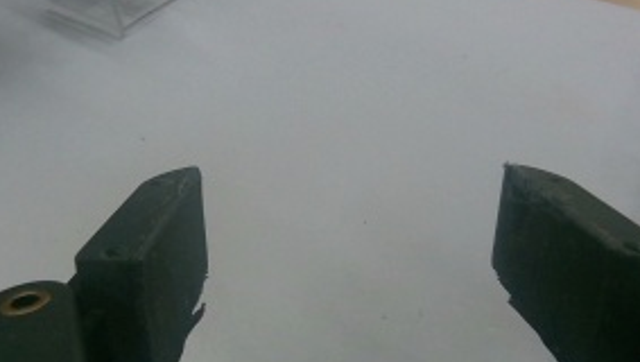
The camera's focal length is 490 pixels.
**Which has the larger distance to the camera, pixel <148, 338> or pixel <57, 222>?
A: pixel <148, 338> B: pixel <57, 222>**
B: pixel <57, 222>

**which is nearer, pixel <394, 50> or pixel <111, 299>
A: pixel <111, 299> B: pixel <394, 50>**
A: pixel <111, 299>

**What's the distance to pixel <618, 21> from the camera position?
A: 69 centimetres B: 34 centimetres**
B: 34 centimetres

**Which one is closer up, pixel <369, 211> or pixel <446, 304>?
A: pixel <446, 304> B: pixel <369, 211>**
A: pixel <446, 304>

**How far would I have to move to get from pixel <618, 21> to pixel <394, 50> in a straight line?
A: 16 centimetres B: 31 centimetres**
A: 16 centimetres

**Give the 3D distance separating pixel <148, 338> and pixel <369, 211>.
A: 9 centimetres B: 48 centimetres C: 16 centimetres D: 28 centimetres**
C: 16 centimetres

